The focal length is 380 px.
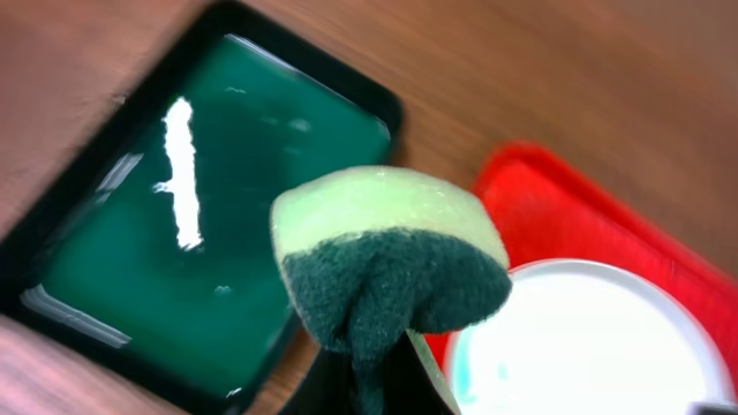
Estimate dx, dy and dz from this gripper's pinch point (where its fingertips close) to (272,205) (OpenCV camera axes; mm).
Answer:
(-77, -36, 207)

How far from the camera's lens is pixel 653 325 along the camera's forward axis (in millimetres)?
344

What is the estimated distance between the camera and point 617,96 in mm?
408

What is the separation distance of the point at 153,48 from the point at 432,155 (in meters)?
0.26

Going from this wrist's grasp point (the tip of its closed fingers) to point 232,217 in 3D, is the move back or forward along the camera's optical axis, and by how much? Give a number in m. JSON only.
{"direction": "forward", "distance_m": 0.198}

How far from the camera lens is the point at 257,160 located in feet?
1.01

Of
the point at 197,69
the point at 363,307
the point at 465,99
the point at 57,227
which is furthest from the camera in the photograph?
the point at 465,99

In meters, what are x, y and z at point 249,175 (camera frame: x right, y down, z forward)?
(-0.098, -0.027, 0.303)

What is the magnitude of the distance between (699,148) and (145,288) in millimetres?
568

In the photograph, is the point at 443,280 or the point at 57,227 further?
the point at 57,227

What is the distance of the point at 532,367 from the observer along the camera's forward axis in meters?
0.32

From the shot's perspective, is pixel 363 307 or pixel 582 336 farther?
pixel 582 336

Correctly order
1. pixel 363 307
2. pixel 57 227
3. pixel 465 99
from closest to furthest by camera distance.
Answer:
pixel 363 307
pixel 57 227
pixel 465 99

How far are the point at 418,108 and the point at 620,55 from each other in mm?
262

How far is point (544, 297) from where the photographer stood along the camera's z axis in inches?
12.93

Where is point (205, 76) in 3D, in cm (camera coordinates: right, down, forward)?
(-13.8, -11.1, 31.4)

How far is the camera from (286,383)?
0.28 metres

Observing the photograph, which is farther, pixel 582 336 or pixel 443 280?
pixel 582 336

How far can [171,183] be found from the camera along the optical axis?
290 millimetres

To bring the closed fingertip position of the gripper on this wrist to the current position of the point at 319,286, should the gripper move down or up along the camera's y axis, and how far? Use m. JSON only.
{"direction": "up", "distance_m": 0.019}

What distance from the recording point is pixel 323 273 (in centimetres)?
7.2

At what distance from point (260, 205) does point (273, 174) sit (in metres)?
0.03

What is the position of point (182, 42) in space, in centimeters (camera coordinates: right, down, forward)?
(-14.9, -13.3, 29.6)

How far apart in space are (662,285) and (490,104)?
0.804 ft

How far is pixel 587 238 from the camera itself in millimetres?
358

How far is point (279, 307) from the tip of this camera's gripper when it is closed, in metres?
0.21

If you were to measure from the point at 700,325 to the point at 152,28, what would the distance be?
574mm
